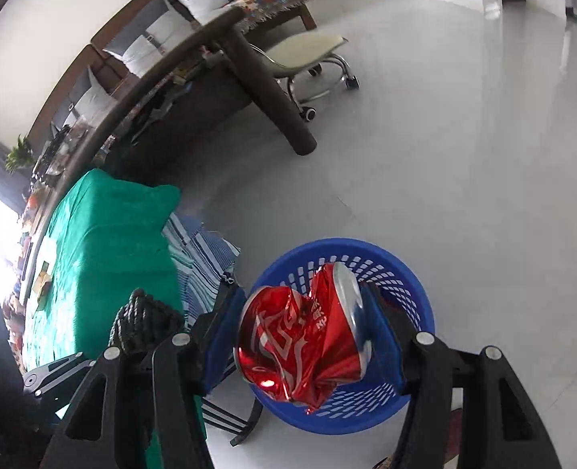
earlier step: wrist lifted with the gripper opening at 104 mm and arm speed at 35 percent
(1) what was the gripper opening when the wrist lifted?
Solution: 104 mm
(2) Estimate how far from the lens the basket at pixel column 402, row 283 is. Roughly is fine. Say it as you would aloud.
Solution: two hundred ninety-one millimetres
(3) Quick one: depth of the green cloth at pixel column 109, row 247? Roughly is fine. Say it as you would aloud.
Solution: two hundred thirty-one millimetres
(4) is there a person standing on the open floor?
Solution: no, nobody is standing there.
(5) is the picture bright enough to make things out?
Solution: yes, the room is well lit and most things are easy to see.
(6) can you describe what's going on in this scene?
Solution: a black gripper is holding a shiny red and silver item above a round blue basket on a smooth grey floor. a green cloth covers a surface on the left, with dark wooden furniture and a wheeled seat further back.
